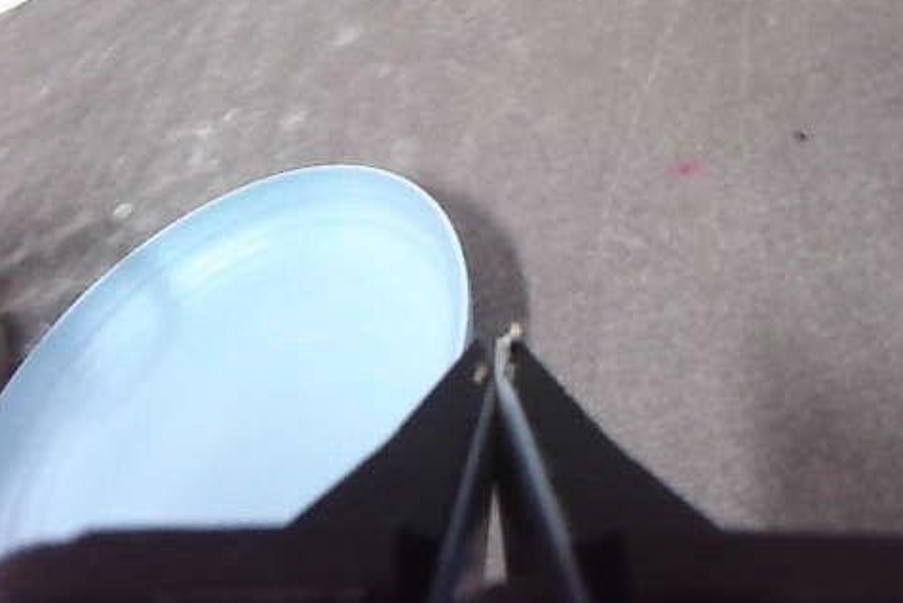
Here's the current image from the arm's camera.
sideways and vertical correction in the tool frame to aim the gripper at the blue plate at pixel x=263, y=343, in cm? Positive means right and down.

(-8, 9)

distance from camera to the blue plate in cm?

31

